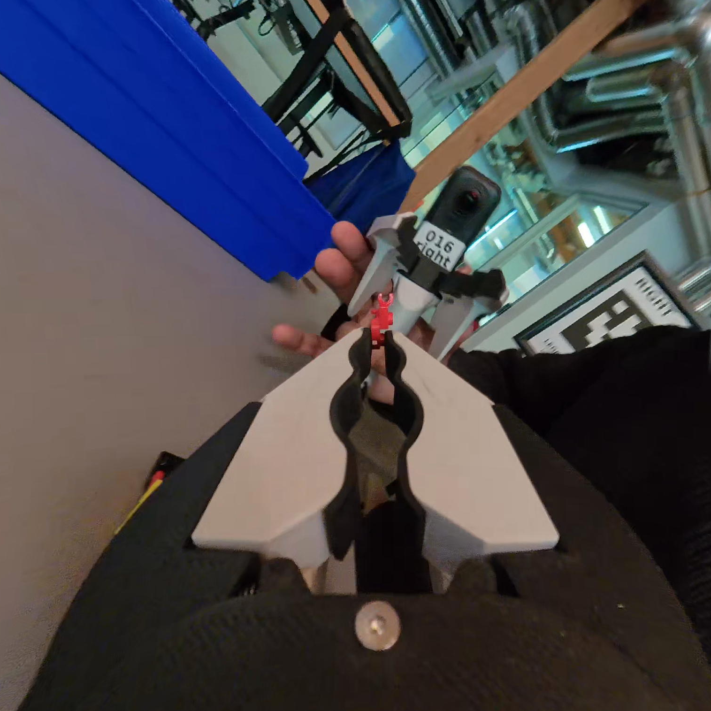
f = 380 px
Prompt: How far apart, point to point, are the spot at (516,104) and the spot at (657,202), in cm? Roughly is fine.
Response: about 131 cm

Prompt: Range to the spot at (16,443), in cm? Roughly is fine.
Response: about 14 cm

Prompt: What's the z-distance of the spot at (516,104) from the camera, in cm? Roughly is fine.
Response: about 245 cm

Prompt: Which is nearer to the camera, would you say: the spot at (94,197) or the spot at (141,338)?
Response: the spot at (141,338)

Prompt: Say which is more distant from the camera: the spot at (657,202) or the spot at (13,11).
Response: the spot at (657,202)

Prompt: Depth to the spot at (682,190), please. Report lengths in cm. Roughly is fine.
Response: about 255 cm

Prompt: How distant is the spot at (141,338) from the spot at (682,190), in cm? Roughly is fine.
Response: about 358 cm

